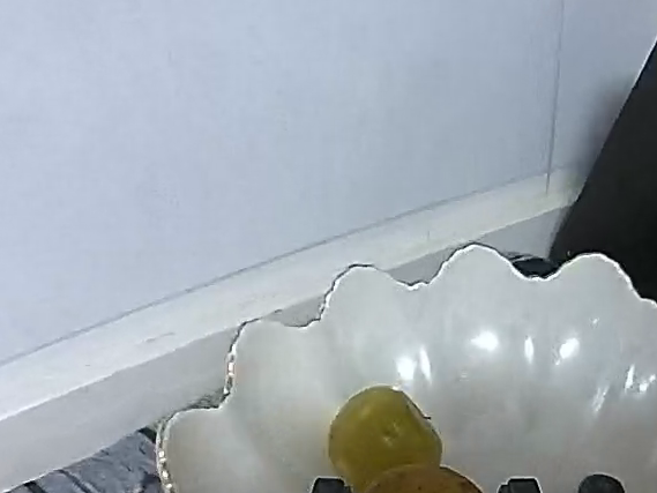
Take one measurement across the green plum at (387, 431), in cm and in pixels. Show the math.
Actual size ~ 4.4 cm
Edge pixels: (327, 456), (425, 416)
Size in pixels = sqrt((425 - 327)**2 + (456 - 416)**2) = 106 px
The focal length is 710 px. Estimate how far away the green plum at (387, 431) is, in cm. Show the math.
Distance = focal length * actual size / size in pixels = 710 * 4.4 / 106 = 29.5 cm
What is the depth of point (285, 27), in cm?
30.0
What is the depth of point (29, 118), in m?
0.25
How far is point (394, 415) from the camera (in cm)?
29.2
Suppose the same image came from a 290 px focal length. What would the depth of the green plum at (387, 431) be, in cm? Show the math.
Distance = focal length * actual size / size in pixels = 290 * 4.4 / 106 = 12.0 cm
